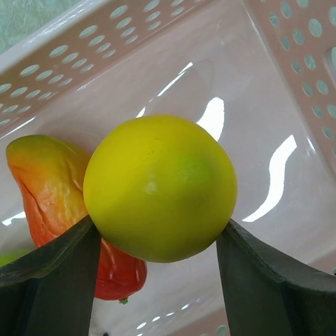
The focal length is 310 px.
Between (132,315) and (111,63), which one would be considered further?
(132,315)

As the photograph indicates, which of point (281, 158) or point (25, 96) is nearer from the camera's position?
point (25, 96)

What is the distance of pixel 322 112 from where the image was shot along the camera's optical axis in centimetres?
17.5

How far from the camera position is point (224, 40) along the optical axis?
0.189 metres

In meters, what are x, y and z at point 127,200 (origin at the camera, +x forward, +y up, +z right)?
(0.110, -0.012, -0.015)

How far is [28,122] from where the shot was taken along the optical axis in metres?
0.195

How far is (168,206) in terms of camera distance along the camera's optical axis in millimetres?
109

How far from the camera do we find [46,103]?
0.185 metres

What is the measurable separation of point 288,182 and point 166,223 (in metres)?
0.129

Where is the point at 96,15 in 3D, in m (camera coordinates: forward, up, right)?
(0.117, 0.059, -0.028)

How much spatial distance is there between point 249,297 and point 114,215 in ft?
0.177

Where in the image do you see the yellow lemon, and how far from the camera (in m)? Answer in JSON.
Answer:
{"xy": [160, 185], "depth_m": 0.107}

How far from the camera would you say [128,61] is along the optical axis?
0.190 metres

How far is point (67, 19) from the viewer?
112 millimetres

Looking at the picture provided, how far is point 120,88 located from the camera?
194mm

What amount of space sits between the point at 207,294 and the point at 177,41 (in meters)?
0.178

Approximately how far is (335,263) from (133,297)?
14.5 centimetres

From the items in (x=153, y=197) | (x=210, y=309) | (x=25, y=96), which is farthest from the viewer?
(x=210, y=309)
